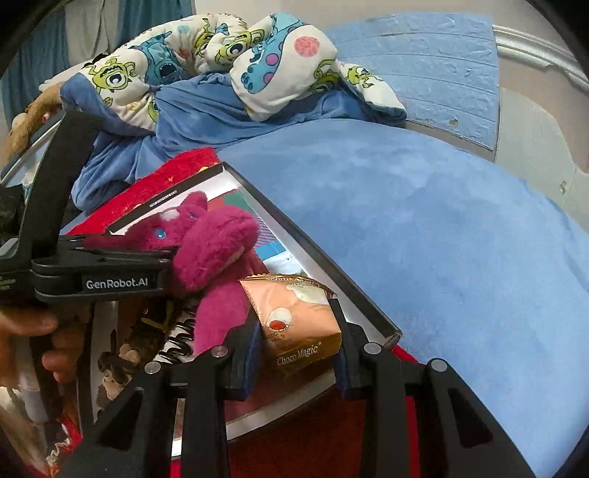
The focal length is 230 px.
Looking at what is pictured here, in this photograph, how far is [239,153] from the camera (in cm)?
48.6

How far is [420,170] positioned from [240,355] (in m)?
0.336

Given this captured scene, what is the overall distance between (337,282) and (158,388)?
105 millimetres

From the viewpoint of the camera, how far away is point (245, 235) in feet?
0.381

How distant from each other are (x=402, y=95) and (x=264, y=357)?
0.786 meters

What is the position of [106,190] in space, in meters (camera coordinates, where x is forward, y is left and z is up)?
(0.528, 0.600, 0.191)

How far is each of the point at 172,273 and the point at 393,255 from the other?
0.170 metres

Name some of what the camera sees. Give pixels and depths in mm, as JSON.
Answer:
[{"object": "blue bed", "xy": [423, 228], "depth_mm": 199}, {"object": "spring", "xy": [180, 338], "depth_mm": 133}, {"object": "box", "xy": [324, 272], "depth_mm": 140}, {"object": "orange Choco Magic snack packet", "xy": [298, 324], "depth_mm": 87}]

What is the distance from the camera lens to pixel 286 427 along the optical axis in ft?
0.309

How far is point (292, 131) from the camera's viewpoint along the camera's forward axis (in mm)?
551

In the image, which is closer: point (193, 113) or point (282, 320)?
point (282, 320)

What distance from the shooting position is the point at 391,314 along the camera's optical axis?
14.3 cm

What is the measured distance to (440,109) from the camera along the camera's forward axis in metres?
0.450

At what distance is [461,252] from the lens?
166 mm

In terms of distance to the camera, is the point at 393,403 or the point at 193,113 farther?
the point at 193,113

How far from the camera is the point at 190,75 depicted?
27.16 inches

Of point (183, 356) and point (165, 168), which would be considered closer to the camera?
point (183, 356)

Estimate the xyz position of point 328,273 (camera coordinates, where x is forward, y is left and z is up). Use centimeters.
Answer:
(13.5, -2.1, -1.4)
